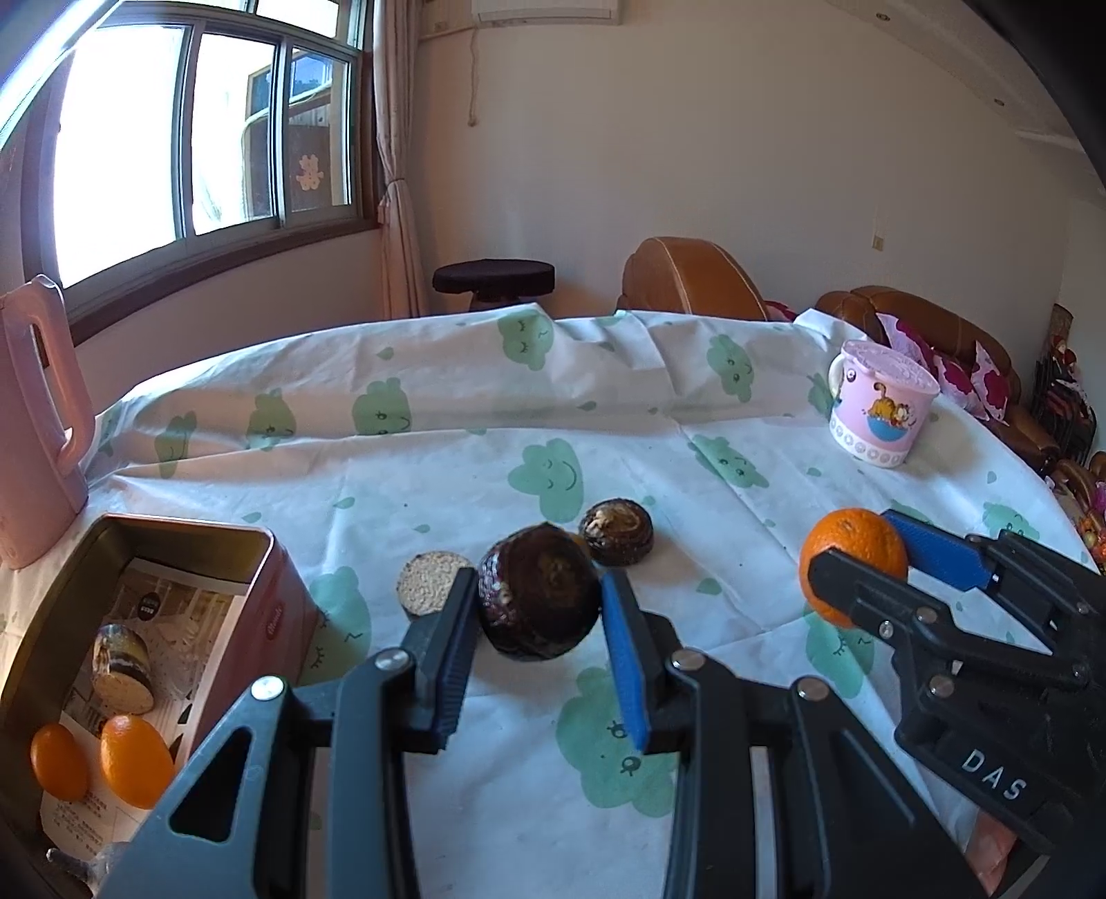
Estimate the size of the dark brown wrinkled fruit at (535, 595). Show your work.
True size ≈ 3.5 cm
Edges: (504, 539), (567, 650)
Size in the image = √((567 - 504)² + (650 - 539)²) = 128 px
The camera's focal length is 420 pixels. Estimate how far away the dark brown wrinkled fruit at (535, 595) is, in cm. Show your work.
Depth = focal length × true size / size in the image = 420 × 3.5 / 128 = 11.5 cm
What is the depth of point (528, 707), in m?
0.140
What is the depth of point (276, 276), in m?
1.223
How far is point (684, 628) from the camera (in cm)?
16.9
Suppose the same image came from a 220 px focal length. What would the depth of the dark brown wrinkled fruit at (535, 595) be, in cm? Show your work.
Depth = focal length × true size / size in the image = 220 × 3.5 / 128 = 6.0 cm
